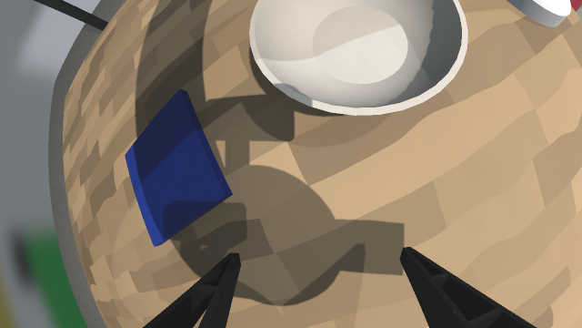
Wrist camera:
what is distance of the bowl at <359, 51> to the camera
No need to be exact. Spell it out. Eleven centimetres
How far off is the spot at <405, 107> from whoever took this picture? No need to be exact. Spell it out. Seven centimetres
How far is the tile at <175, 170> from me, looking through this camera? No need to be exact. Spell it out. Fourteen centimetres
